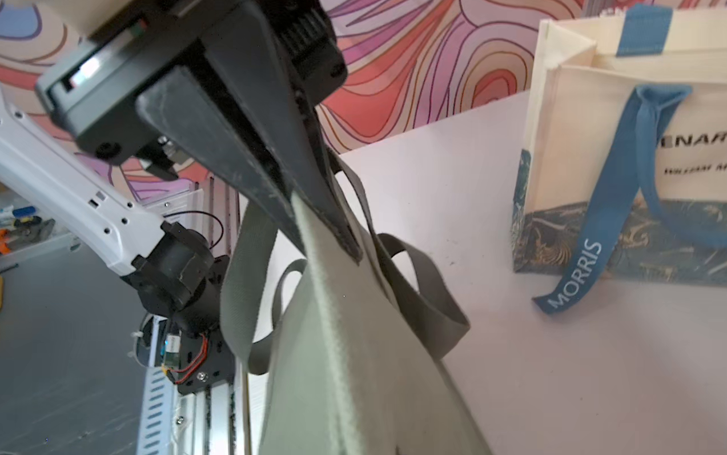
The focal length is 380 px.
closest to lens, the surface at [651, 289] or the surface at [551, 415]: The surface at [551, 415]
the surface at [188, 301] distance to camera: 0.47 m
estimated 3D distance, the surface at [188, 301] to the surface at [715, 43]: 0.61 m
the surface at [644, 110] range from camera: 0.32 m
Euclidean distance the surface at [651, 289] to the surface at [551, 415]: 0.20 m
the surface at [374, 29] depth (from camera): 0.66 m
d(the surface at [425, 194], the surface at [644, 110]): 0.34 m
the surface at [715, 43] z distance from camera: 0.36 m
